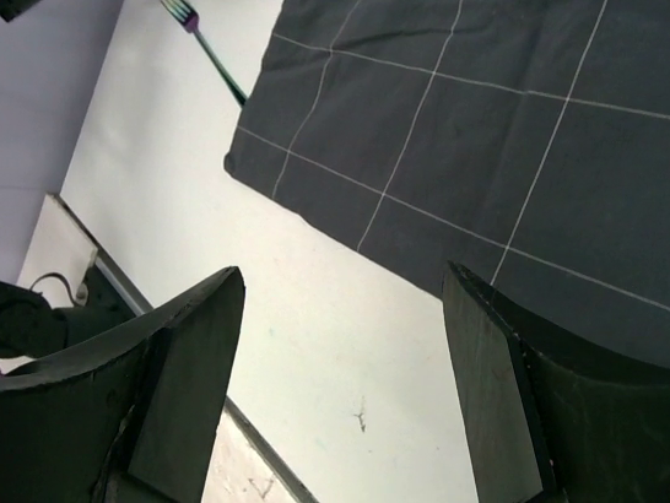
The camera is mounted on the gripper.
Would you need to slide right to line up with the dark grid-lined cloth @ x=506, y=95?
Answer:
yes
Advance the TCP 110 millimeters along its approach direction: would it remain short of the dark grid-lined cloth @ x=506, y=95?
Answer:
yes
